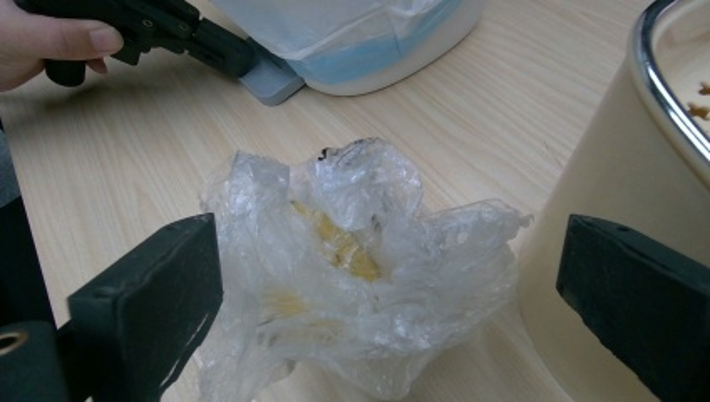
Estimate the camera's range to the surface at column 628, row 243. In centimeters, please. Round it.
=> 7 cm.
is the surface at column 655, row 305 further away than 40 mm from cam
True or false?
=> True.
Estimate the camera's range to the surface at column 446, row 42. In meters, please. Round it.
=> 0.27 m.
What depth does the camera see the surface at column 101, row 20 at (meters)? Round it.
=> 0.21 m.
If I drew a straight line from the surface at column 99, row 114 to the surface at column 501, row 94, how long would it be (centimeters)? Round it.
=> 30 cm.
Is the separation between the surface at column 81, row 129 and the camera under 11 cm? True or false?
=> False.
